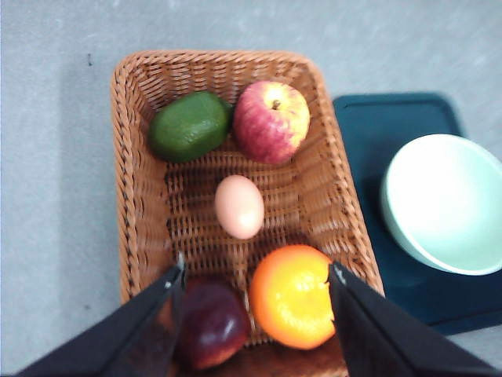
**Question:** How wide is the red-and-yellow apple near <271, 115>, so I know how far to open the claw? A rough figure will do.
**Answer:** 3 inches

**Question:** In the real world, how wide is the green fruit near <192, 125>? A rough figure will do.
**Answer:** 2 inches

**Question:** Which sits in front relative to the camera, the bowl near <441, 192> or the basket near <165, 198>?
**Answer:** the basket

**Question:** Can the hand, opened 1.1 inches, get around the egg near <239, 207>?
**Answer:** nope

